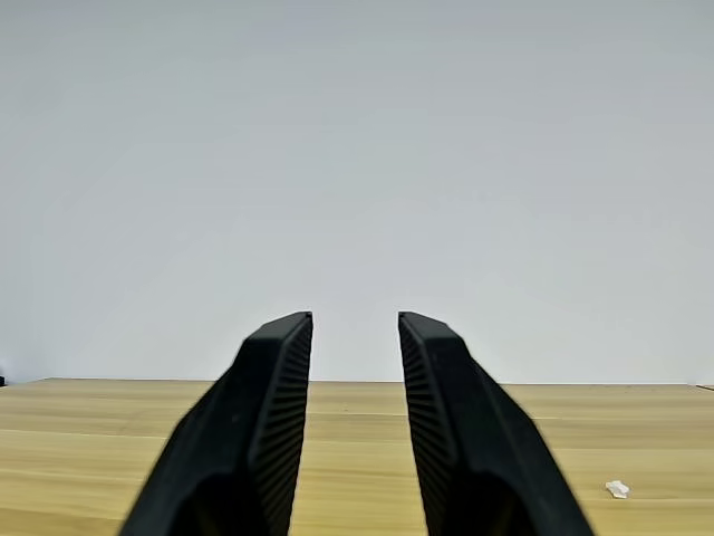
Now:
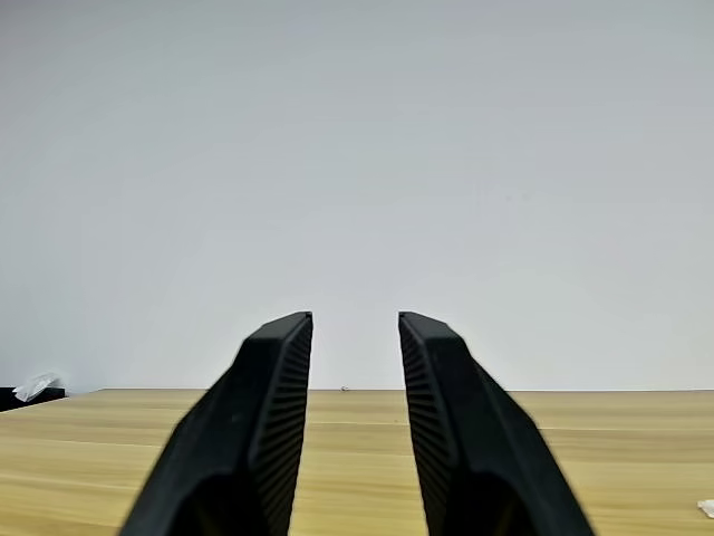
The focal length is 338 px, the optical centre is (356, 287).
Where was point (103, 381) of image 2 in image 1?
[48, 370]
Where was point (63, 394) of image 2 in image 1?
[2, 383]
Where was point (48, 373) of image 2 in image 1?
out of view
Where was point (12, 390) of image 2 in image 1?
out of view
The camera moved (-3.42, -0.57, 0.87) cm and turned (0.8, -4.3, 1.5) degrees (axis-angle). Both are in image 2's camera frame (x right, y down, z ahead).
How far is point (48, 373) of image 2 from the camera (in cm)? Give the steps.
In image 1: out of view, so can't triangulate
Depth by eye ~ 82.9 cm
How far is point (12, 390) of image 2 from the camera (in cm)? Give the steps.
In image 1: out of view, so can't triangulate
Depth by eye ~ 85.4 cm
